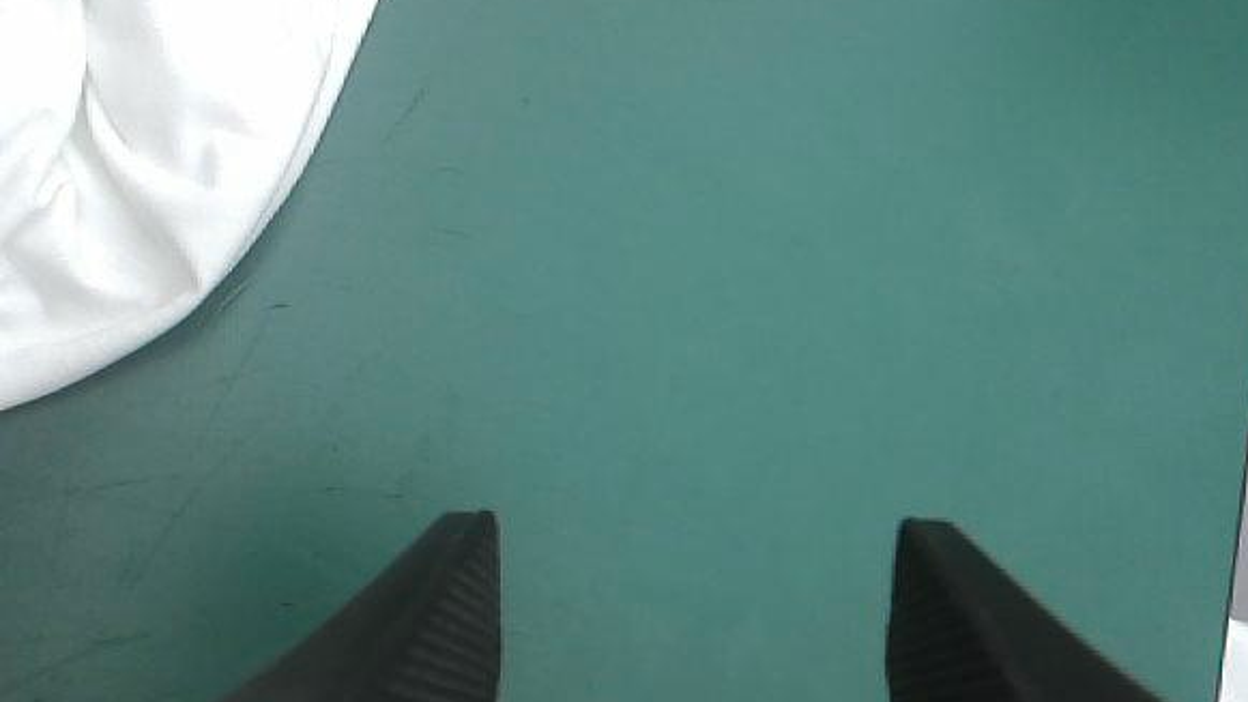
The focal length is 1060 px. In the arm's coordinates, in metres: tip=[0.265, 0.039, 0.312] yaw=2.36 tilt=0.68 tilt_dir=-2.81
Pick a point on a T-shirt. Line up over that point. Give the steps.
T-shirt: pixel (151, 129)
Where the gripper would land: (437, 574)
Offset right in the image ≈ -0.096 m
Offset up in the image ≈ 0.131 m
Image right, in the arm's axes = (cos(yaw), sin(yaw)) = (cos(2.36), sin(2.36)) = (-0.710, 0.704)
Image up, in the arm's axes = (-sin(yaw), cos(yaw)) = (-0.704, -0.710)
Move = offset right × image right + offset up × image up = -0.096 × (-0.710, 0.704) + 0.131 × (-0.704, -0.710) = (-0.024, -0.161) m
Goal = tip + move = (0.265, 0.039) + (-0.024, -0.161) = (0.241, -0.122) m
Length of the move = √((-0.024)² + (-0.161)²) = 0.163 m
Lined up to begin with (within 0.02 m)? 0.163 ≥ 0.02, so no
